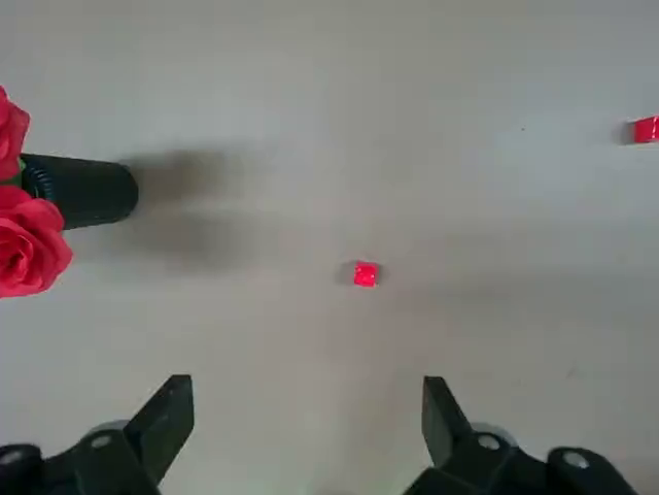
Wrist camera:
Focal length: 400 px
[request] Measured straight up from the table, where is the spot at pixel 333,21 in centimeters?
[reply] Around 0.0 cm.
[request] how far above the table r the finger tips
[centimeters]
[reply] Around 47.7 cm.
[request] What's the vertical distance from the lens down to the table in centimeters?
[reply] Around 62.3 cm.
